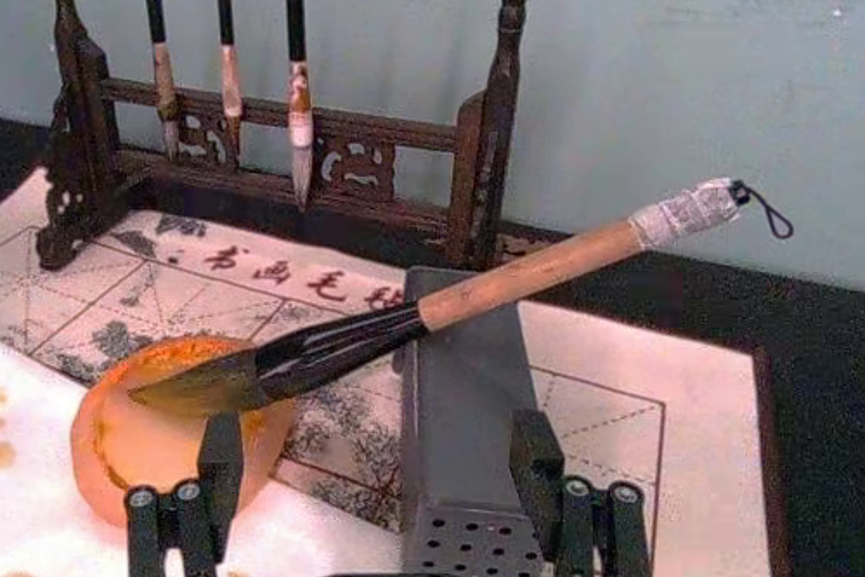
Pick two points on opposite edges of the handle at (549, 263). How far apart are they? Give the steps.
Physical size ≈ 11.1 cm
Edge pixels: (419, 312), (733, 195)
Size in pixels = √((733 − 419)² + (312 − 195)²) = 335 px
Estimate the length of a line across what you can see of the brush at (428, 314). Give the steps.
Physical size ≈ 23.8 cm
Edge pixels: (165, 410), (747, 199)
Size in pixels = √((747 − 165)² + (410 − 199)²) = 619 px
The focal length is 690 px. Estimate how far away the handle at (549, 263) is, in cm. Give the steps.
Depth = focal length × physical size ÷ size in pixels = 690 × 11.1 ÷ 335 = 22.9 cm
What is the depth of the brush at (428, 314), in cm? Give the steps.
Depth = focal length × physical size ÷ size in pixels = 690 × 23.8 ÷ 619 = 26.5 cm
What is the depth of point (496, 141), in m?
0.321
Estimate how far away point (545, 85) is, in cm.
42.4
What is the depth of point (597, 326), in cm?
36.6
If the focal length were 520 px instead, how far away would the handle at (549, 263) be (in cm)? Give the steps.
Depth = focal length × physical size ÷ size in pixels = 520 × 11.1 ÷ 335 = 17.2 cm
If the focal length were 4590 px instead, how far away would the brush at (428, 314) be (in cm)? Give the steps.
Depth = focal length × physical size ÷ size in pixels = 4590 × 23.8 ÷ 619 = 176.5 cm
